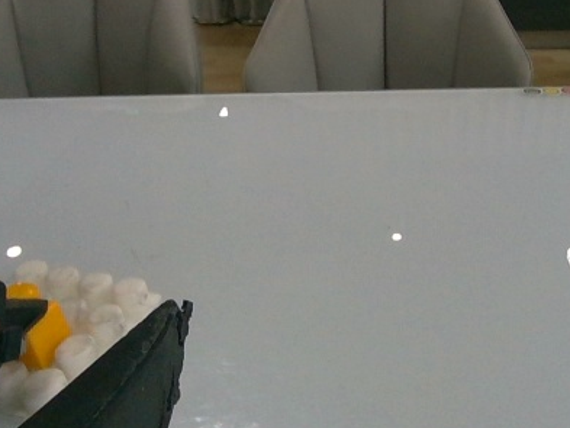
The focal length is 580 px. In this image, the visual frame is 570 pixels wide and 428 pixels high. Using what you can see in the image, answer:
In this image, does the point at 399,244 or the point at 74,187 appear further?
the point at 74,187

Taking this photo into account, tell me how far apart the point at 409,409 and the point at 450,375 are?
4.3cm

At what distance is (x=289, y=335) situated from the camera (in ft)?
1.51

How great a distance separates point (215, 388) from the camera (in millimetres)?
423

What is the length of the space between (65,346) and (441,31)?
73.3 cm

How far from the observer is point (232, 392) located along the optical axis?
1.371 feet

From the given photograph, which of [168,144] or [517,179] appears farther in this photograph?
[168,144]

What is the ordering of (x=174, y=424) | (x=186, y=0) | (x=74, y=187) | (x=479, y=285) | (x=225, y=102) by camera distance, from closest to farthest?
1. (x=174, y=424)
2. (x=479, y=285)
3. (x=74, y=187)
4. (x=225, y=102)
5. (x=186, y=0)

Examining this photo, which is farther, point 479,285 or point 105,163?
point 105,163

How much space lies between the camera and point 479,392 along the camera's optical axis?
398 millimetres

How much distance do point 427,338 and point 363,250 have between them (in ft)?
0.41

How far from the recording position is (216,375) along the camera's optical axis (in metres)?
0.43

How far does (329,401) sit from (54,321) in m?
0.20

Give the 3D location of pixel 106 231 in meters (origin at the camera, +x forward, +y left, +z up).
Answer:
(0.609, 0.178, -0.017)

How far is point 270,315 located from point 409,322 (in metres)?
0.11

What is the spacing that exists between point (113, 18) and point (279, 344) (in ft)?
2.57

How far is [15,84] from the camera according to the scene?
1.09 metres

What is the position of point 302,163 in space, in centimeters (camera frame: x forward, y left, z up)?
(70.2, -2.2, 6.2)

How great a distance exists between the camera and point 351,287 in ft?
1.65

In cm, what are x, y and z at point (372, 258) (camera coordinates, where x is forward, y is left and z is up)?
(53.4, -8.1, -4.2)

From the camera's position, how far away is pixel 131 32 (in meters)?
1.02

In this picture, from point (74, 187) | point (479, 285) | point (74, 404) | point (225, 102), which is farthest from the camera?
point (225, 102)

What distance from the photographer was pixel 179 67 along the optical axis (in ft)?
3.16
